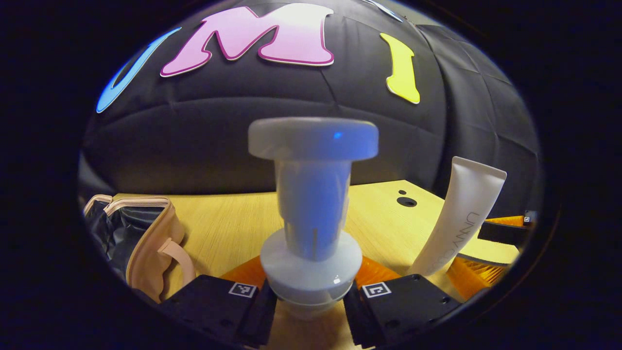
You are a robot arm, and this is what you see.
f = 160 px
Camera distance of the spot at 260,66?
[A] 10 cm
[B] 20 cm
[B] 20 cm
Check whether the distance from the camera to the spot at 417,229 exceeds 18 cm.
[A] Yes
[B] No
[A] Yes
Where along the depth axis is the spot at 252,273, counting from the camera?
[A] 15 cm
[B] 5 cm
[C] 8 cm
[C] 8 cm
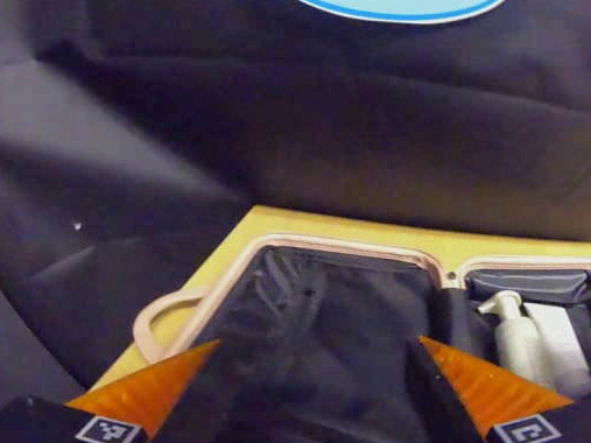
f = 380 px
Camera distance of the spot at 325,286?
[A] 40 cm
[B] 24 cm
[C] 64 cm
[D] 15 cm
[A] 40 cm
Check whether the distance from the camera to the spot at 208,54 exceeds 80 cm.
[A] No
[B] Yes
[A] No
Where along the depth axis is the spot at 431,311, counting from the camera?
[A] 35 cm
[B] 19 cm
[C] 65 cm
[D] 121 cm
[A] 35 cm
